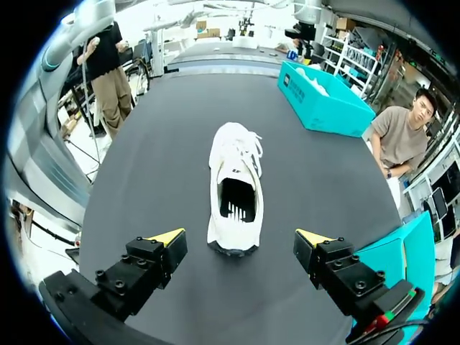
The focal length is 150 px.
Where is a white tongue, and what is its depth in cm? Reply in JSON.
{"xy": [233, 169], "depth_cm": 21.5}
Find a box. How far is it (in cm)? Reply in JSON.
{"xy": [341, 113], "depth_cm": 38.4}
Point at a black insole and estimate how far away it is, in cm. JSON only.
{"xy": [240, 197], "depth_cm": 25.9}
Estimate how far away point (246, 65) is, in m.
0.985
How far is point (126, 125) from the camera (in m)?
0.409
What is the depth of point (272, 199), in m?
0.305
